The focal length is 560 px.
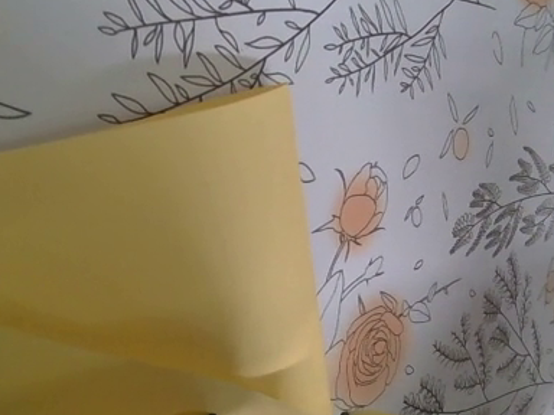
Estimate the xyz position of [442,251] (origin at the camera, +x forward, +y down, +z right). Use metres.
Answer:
(0.160, 0.013, 0.047)

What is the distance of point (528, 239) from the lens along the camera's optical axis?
0.204m

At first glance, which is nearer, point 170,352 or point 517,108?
point 170,352

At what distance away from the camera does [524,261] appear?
204 mm

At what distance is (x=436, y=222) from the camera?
0.156 metres

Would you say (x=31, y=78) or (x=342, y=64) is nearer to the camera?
(x=31, y=78)

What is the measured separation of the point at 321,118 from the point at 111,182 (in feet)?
0.166

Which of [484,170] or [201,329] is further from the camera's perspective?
[484,170]

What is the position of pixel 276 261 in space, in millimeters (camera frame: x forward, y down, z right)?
(109, 11, 0)

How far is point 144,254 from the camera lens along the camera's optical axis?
8.8 cm

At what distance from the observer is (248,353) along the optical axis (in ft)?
0.347

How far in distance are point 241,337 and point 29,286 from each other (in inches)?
1.60

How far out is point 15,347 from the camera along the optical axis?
3.04 inches

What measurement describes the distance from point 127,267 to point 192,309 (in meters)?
0.015

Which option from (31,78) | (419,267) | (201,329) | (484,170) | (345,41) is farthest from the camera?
(484,170)

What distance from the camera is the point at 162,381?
95mm

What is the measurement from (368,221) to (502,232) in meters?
0.076

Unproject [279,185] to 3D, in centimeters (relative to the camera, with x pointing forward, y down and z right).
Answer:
(10.9, -0.4, 0.0)

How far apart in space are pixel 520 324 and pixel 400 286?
87 millimetres

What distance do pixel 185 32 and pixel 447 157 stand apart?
90 mm

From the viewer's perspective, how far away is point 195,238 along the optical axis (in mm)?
94

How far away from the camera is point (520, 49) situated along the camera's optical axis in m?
0.181

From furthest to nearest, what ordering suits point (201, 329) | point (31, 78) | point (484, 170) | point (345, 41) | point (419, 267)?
point (484, 170) > point (419, 267) > point (345, 41) > point (201, 329) > point (31, 78)
